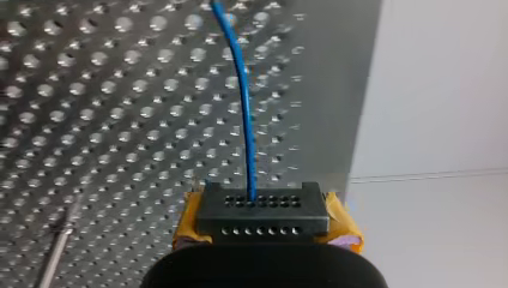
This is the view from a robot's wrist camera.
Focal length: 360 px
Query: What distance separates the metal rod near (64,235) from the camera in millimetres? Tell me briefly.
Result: 317 mm or so.
